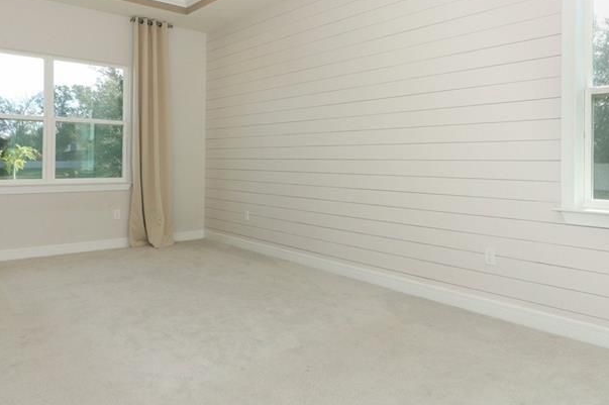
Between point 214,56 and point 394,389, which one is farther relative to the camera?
point 214,56

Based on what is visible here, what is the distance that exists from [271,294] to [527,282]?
1.90 meters

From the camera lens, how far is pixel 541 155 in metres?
2.90

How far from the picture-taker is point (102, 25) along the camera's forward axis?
5.50m

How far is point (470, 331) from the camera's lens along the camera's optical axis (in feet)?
9.72

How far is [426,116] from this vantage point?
3577 millimetres

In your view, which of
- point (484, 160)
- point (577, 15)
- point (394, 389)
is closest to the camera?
point (394, 389)

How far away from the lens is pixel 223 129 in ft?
20.1

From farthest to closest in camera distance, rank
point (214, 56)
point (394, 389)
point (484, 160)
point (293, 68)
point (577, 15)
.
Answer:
point (214, 56), point (293, 68), point (484, 160), point (577, 15), point (394, 389)

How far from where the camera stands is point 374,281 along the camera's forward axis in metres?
4.11

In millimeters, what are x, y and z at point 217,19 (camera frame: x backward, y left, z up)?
(-5670, 1077, 2286)

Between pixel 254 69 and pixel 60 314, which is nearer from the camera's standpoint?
pixel 60 314

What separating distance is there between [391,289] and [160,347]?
1.94 m

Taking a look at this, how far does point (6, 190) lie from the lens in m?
5.05

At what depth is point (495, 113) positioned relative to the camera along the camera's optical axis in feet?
10.2

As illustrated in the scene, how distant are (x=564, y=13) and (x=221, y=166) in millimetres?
4438

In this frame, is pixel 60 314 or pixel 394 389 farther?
pixel 60 314

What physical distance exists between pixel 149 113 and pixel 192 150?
2.73 feet

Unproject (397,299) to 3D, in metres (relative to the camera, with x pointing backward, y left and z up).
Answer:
(-3.66, -0.72, -0.73)

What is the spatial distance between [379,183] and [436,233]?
0.71 meters

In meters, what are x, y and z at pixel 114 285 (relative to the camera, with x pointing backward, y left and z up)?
(-4.11, 1.60, -0.68)

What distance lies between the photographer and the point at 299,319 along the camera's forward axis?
10.6 ft

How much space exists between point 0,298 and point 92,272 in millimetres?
893
